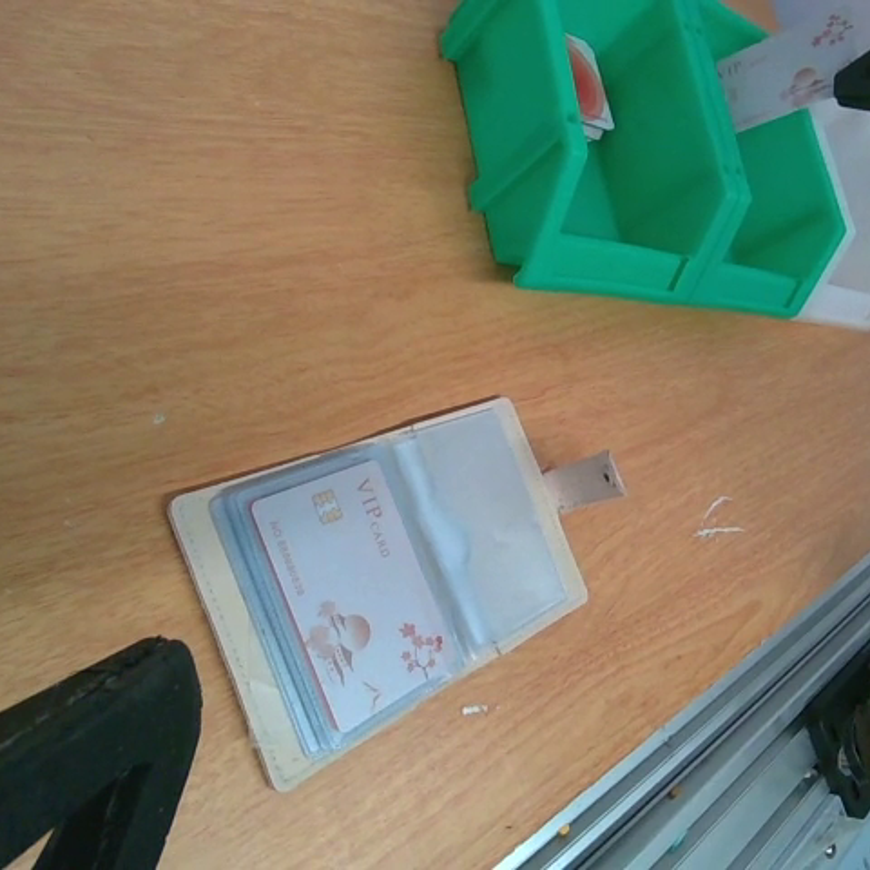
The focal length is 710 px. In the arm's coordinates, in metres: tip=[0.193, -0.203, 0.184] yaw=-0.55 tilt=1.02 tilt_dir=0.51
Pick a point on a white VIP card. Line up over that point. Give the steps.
White VIP card: pixel (367, 615)
Where the gripper would land: (178, 693)
Offset right in the image ≈ 0.057 m
Offset up in the image ≈ 0.029 m
Image right, in the arm's axes = (cos(yaw), sin(yaw)) = (cos(-0.55), sin(-0.55)) = (0.853, -0.523)
Image up, in the arm's axes = (-sin(yaw), cos(yaw)) = (0.523, 0.853)
Move = offset right × image right + offset up × image up = 0.057 × (0.853, -0.523) + 0.029 × (0.523, 0.853) = (0.064, -0.005) m
Goal = tip + move = (0.193, -0.203) + (0.064, -0.005) = (0.257, -0.208) m
Length of the move = √(0.064² + (-0.005)²) = 0.064 m
Lined up to begin with (within 0.02 m)? 0.064 ≥ 0.02, so no
